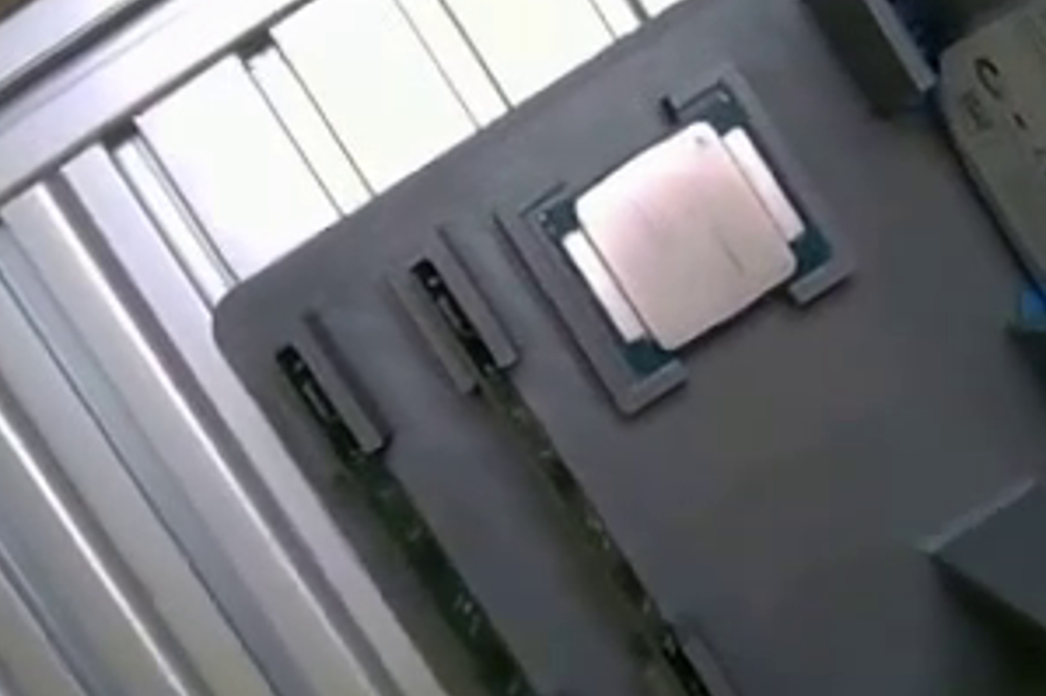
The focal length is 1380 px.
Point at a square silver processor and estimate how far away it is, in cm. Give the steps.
Pixel: (690, 232)
Edges: (595, 293), (775, 179)
Size in the image = √((775 − 595)² + (293 − 179)²) = 213 px
Real size ≈ 4.9 cm
Depth = focal length × real size / size in the image = 1380 × 4.9 / 213 = 31.7 cm
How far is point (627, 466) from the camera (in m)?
0.330
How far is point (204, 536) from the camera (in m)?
0.339
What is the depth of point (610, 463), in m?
0.330
